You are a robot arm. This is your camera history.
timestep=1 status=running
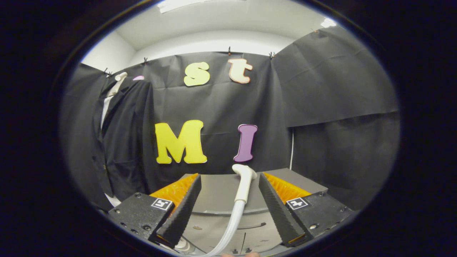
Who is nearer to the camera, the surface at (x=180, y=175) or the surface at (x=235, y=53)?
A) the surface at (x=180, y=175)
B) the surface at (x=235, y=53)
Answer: A
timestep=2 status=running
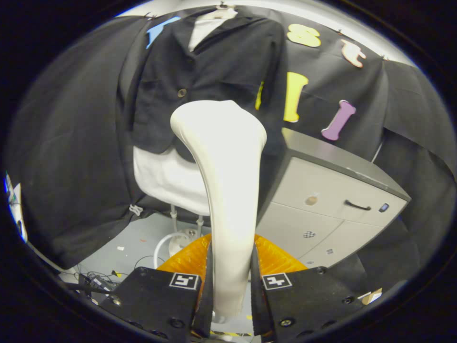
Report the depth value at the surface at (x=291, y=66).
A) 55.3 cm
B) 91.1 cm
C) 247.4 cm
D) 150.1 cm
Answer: A
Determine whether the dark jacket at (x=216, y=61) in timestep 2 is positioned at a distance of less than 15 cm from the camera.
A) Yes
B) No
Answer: B
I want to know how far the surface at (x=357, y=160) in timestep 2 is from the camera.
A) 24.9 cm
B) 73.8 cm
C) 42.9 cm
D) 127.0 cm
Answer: C
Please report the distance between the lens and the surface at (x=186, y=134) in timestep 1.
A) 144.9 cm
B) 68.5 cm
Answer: B
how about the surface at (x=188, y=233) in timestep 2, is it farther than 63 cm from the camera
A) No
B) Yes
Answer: B
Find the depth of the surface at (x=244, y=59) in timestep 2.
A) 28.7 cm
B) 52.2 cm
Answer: A
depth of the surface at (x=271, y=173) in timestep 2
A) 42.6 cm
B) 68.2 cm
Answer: A
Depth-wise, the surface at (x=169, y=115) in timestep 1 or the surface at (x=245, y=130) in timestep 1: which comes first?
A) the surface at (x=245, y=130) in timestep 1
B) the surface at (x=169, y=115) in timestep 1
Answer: B
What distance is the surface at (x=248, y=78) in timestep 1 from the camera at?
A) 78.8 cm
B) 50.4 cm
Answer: A
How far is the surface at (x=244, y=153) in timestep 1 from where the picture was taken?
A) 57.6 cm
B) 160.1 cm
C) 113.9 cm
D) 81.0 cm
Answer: D
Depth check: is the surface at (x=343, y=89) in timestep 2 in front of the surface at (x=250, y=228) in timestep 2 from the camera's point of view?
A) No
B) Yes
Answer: A
